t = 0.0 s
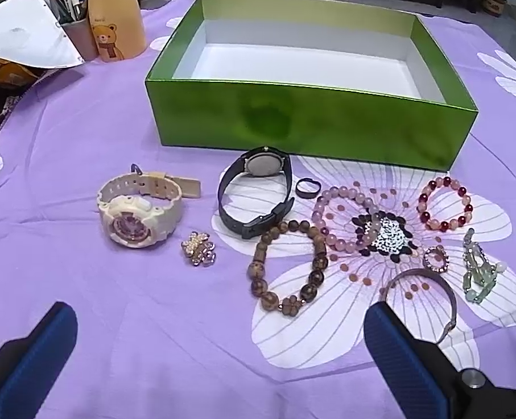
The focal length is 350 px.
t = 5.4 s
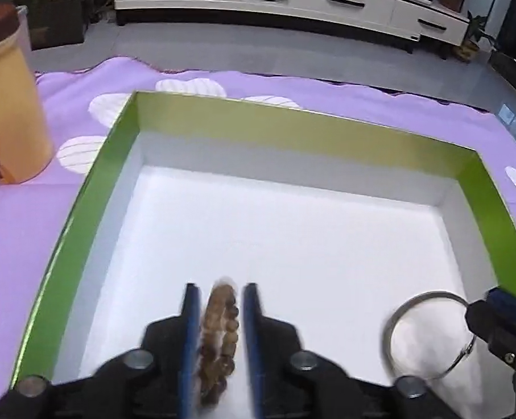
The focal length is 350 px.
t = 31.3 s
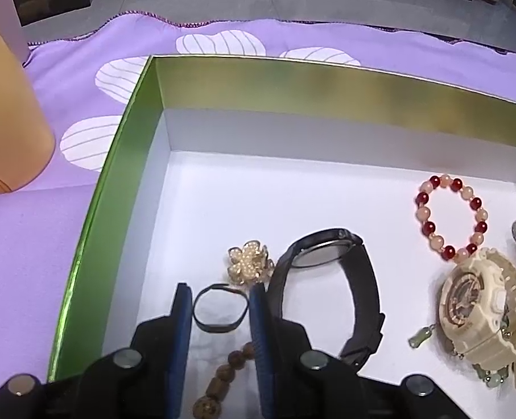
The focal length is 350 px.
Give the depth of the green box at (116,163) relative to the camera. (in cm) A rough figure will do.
12 cm or so.
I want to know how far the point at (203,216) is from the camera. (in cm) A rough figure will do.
Somewhere near 19 cm.
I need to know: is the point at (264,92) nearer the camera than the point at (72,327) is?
no
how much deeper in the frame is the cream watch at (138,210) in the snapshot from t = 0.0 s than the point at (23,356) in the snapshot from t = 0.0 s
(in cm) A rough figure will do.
By about 15 cm.
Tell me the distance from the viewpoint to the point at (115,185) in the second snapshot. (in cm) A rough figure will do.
Looks like 21 cm.
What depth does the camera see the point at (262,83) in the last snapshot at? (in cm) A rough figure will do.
The camera is 17 cm from the point at (262,83) in the last snapshot.
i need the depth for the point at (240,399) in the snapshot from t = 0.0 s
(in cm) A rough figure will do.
The depth is 19 cm.
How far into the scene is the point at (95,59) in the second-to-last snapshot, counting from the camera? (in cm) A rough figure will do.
Looks like 123 cm.
